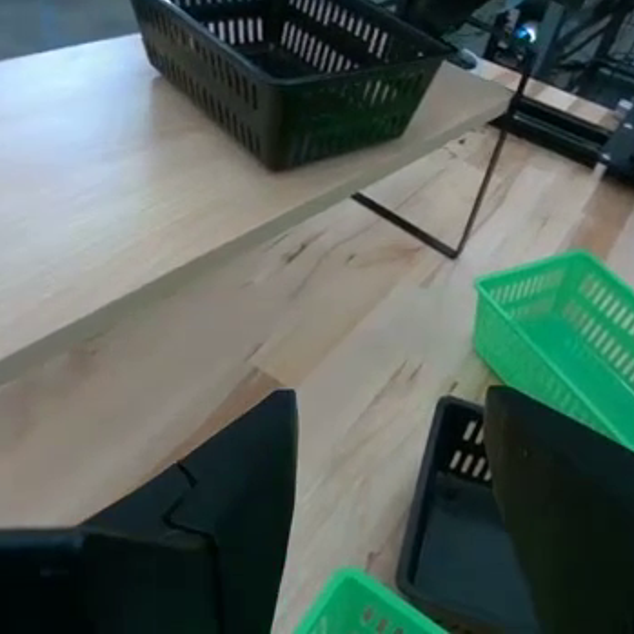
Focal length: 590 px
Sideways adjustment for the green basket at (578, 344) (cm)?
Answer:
right by 17.5 cm
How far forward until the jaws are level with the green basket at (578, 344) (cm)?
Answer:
32.1 cm
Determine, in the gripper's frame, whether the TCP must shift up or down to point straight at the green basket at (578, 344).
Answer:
down
